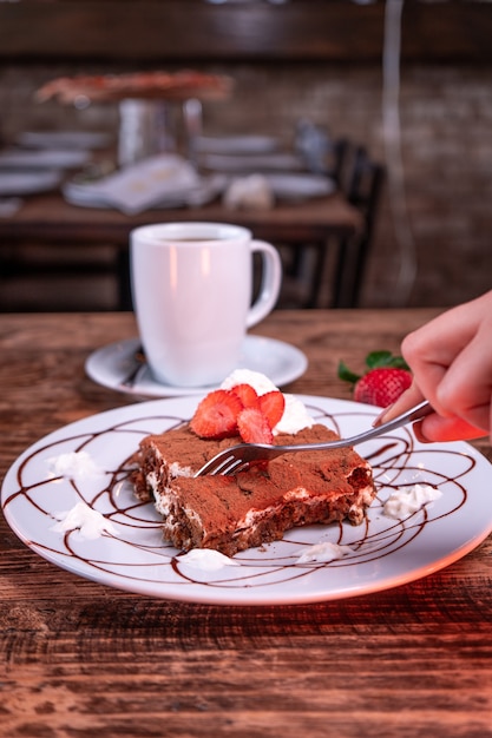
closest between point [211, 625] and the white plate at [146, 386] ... point [211, 625]
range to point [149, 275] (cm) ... 86.7
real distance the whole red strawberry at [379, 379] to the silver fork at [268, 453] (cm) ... 16.2
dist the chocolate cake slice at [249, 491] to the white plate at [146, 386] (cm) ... 22.3
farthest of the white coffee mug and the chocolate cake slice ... white coffee mug
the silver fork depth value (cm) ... 67.8
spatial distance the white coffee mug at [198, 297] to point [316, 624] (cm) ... 31.6
